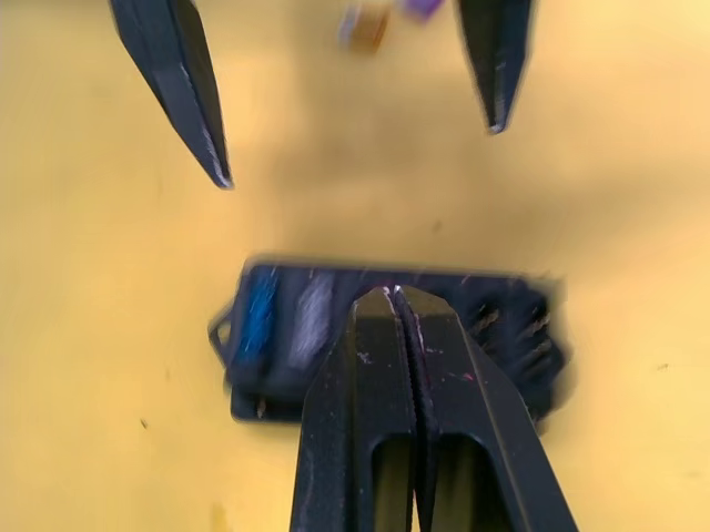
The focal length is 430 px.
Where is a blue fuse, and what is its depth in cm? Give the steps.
Pixel: (257, 327)
Opposite edges: (250, 362), (268, 273)
Apparent size = √((268 - 250)² + (362 - 273)²) = 91 px
True size ≈ 2.7 cm
Depth = focal length × true size / apparent size = 430 × 2.7 / 91 = 12.8 cm
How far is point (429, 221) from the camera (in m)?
0.160
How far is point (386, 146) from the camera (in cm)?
16.8
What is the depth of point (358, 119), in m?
0.172
